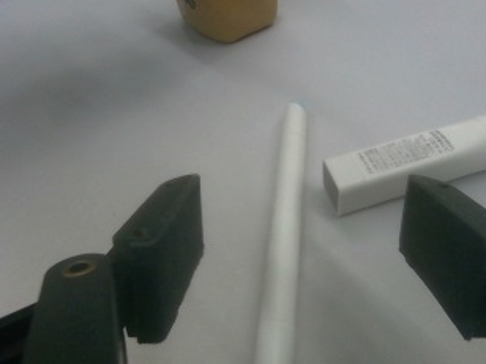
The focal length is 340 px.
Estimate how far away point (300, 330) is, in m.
0.12
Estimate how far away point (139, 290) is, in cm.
6.6
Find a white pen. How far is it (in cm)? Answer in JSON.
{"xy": [286, 222], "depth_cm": 14.4}
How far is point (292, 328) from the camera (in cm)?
11.7
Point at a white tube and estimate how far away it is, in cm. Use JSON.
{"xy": [429, 161], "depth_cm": 14.1}
